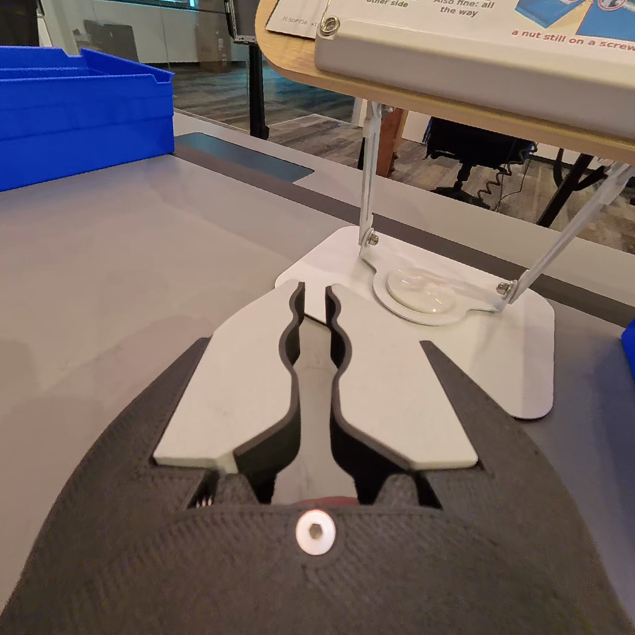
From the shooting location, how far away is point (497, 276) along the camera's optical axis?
341 millimetres

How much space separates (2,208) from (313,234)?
317 mm

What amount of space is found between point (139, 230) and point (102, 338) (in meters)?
0.15

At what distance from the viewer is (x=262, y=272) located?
0.30m

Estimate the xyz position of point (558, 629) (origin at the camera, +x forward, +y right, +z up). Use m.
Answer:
(0.043, 0.031, -0.039)

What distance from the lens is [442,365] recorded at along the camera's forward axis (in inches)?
3.45

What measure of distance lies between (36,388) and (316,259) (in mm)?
229

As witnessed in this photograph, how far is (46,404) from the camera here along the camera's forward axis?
18.6 cm

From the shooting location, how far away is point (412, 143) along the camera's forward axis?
3.55m

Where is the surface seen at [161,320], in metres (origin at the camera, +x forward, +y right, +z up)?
(0.242, -0.116, -0.001)

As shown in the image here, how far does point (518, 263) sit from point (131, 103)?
1.674 feet

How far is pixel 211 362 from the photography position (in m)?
0.09

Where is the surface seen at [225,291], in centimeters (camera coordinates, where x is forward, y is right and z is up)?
(27.4, -7.7, 2.3)

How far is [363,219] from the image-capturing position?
0.29 metres

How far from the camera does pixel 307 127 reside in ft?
11.70

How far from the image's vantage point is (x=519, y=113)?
0.513 feet

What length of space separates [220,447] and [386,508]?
3.4cm
